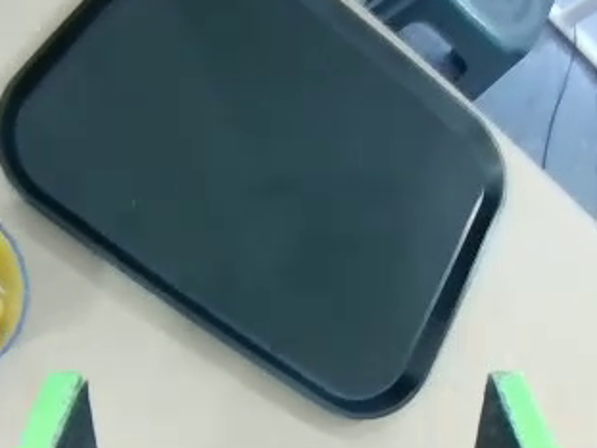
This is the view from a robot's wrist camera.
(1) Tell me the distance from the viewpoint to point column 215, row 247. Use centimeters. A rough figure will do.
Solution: Approximately 45 cm.
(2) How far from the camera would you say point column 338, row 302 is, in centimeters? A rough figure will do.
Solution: 48 cm from the camera.
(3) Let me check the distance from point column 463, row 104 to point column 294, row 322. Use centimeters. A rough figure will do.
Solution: They're about 23 cm apart.
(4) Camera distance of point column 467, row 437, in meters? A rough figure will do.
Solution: I'd estimate 0.51 m.
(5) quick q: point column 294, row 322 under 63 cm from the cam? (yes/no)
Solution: Yes
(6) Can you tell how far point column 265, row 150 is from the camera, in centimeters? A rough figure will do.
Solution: It's 48 cm away.
